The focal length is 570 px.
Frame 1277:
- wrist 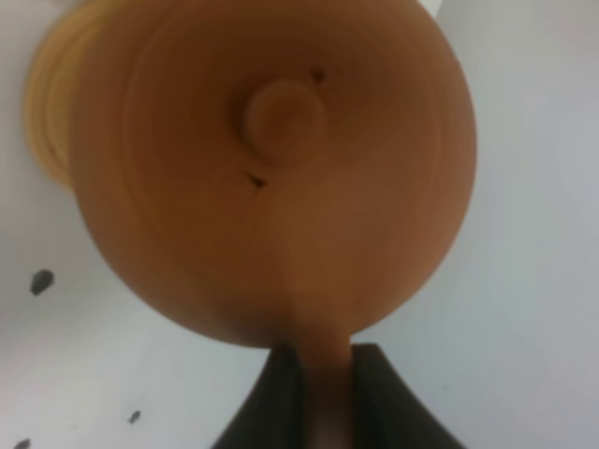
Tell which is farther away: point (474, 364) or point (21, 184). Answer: Point (474, 364)
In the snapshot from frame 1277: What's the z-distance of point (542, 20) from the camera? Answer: 420 millimetres
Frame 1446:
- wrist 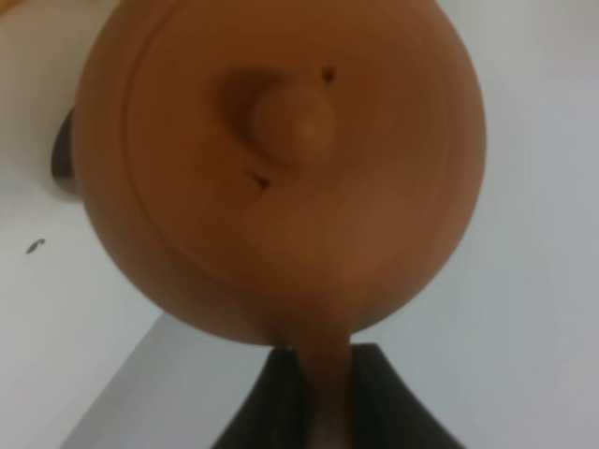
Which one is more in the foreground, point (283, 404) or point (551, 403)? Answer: Point (283, 404)
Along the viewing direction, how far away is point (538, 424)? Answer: 459 millimetres
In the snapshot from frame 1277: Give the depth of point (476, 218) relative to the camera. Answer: 448 millimetres
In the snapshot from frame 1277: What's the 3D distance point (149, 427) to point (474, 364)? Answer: 260 millimetres
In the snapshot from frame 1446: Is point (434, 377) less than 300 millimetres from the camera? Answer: Nope
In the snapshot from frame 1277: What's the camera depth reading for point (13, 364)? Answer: 222 millimetres
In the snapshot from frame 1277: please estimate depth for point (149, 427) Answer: 316 millimetres
